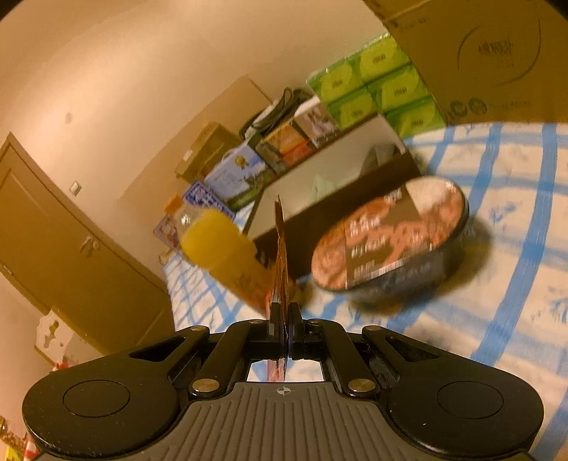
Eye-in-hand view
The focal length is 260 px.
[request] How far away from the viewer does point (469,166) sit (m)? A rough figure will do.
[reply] about 0.36 m
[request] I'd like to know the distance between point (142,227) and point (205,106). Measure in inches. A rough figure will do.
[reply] about 38 in
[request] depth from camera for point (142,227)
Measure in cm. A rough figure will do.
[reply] about 169 cm
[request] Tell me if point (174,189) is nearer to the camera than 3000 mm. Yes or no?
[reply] yes
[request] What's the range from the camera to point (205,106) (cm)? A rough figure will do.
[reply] about 168 cm
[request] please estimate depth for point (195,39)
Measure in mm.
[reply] about 1531 mm
